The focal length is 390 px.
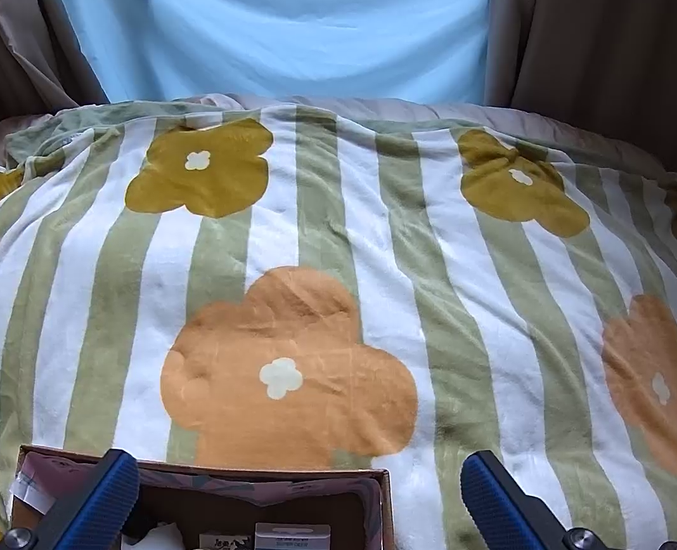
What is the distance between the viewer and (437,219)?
528 millimetres

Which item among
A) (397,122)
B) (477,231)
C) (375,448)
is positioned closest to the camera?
(375,448)

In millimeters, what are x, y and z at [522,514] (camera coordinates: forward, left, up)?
(72, -45, -53)

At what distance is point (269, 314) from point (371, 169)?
0.965 ft

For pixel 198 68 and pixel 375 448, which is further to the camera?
pixel 198 68

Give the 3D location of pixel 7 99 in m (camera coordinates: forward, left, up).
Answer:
(0.573, 0.700, 0.437)

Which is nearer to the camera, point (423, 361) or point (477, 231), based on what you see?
point (423, 361)

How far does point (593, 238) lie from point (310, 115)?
0.501 metres

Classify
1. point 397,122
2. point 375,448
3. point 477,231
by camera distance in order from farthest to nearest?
point 397,122 → point 477,231 → point 375,448

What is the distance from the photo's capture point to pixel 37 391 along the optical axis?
33.9 centimetres

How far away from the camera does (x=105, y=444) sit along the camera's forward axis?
0.316 metres

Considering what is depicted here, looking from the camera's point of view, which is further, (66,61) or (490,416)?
(66,61)

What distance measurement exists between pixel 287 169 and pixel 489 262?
1.032 feet

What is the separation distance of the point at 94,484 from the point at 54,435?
1.193ft

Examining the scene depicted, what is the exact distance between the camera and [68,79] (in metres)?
0.638

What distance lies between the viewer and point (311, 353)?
392 millimetres

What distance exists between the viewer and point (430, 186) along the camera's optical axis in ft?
1.872

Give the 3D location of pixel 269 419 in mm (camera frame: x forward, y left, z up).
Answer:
(344, 63, -133)

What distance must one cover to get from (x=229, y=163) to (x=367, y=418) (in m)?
0.429

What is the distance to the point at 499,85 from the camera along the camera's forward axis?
31.16 inches

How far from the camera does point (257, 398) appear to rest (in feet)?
1.170

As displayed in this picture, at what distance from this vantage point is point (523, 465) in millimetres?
322

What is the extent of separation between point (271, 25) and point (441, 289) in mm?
723
